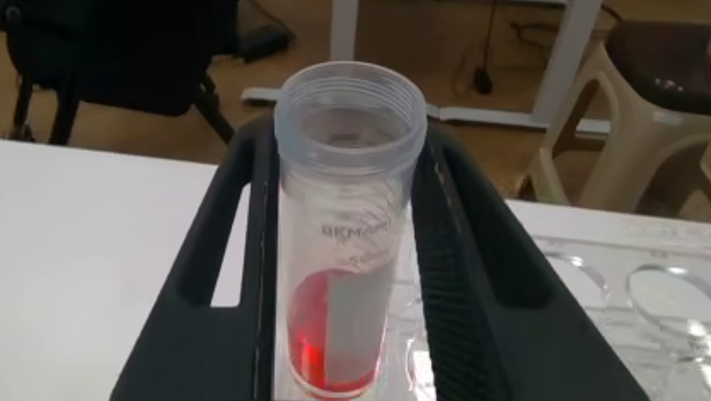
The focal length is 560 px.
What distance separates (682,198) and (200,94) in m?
1.150

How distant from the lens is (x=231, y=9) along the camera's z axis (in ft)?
2.866

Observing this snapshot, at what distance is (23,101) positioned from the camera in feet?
4.484

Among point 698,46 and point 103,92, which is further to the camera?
point 698,46

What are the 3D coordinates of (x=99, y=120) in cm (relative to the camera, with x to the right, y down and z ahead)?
(-74.6, -23.2, 153.5)

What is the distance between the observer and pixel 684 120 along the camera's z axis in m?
0.955

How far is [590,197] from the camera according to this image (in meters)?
1.094

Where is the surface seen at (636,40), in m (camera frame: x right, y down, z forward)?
(0.522, -0.301, 1.065)

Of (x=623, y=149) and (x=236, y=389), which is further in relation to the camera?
(x=623, y=149)

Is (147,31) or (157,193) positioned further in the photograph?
(147,31)

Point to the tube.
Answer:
[346, 253]

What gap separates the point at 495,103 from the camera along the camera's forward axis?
175.0 centimetres

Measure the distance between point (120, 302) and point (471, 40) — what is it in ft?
6.520

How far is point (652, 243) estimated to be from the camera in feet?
1.015

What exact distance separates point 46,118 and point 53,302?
1503 millimetres

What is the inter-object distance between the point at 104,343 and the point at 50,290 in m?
0.044

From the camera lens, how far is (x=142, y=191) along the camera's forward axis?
1.011 ft

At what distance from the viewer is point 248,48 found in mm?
1801
